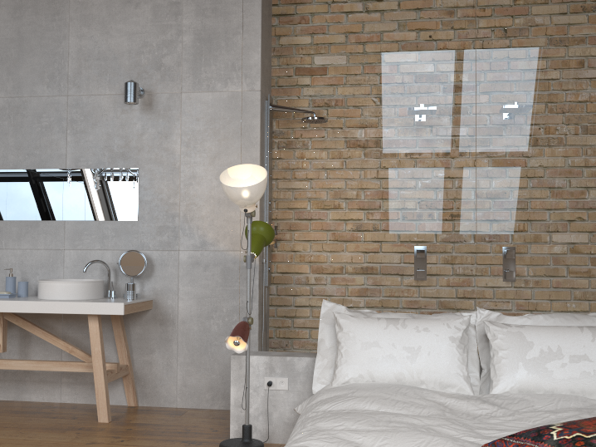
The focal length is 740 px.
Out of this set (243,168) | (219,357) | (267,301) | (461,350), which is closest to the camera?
(461,350)

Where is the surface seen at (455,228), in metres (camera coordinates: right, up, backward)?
(0.92, -0.03, -4.34)

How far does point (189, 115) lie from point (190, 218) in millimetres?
737

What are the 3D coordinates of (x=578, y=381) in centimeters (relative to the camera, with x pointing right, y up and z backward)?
(136, -76, -359)

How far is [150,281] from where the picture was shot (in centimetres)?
523

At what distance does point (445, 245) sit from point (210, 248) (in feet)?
5.59

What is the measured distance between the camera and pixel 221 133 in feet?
17.1

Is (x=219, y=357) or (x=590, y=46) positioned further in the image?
(x=219, y=357)

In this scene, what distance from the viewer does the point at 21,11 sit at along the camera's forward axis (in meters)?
5.46

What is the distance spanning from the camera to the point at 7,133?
5.43 metres

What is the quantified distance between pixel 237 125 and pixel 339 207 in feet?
3.85

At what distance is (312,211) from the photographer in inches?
175

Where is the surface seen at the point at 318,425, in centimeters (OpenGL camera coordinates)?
(8, -83, -304)

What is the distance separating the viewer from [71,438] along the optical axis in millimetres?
4277

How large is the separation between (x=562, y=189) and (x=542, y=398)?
1.32 m

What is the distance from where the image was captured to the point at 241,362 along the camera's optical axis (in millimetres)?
4264

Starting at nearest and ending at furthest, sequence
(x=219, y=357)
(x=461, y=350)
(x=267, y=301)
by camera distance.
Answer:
(x=461, y=350) → (x=267, y=301) → (x=219, y=357)

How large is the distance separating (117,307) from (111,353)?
2.39 ft

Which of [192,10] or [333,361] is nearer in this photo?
[333,361]

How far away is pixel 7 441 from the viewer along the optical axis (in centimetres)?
418

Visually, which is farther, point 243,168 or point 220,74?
point 220,74

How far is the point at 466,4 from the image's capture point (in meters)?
4.38

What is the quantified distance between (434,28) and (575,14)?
2.64ft
